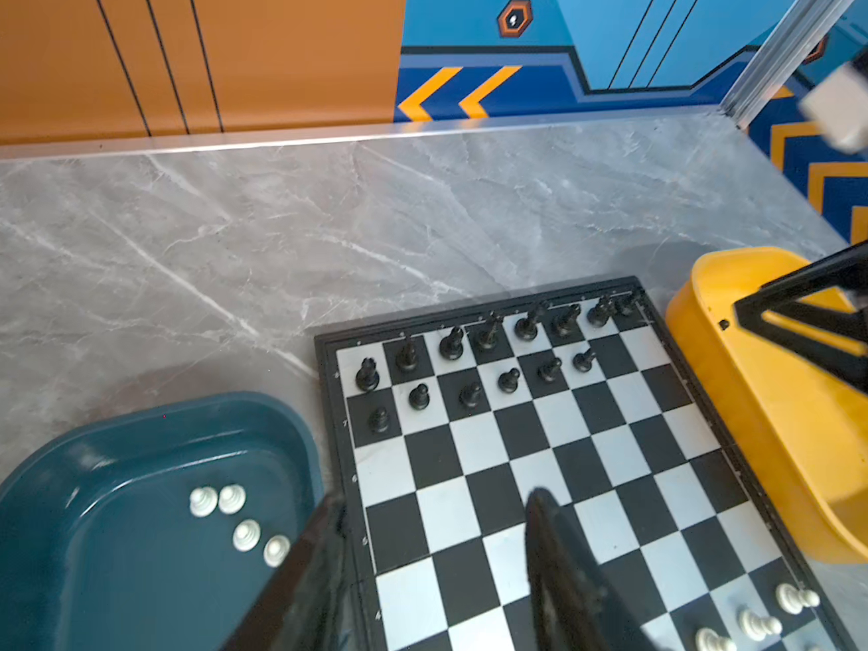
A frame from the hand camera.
If a tool sits on the right side of the white pawn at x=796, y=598 in the camera's view and pushes it sideways, will the white pawn move away from the gripper?
no
For the white pawn to come late in a sideways sweep across the picture, which side should the sweep start on, right or left?
left
Bucketing x into two bins where bin 0 is the left half, which does the part of the board at x=615, y=435 fall in, column 1 or column 0?
column 1
If you pull the board at x=615, y=435 toward the centre of the photo, on which side of it are you, right or left?
left
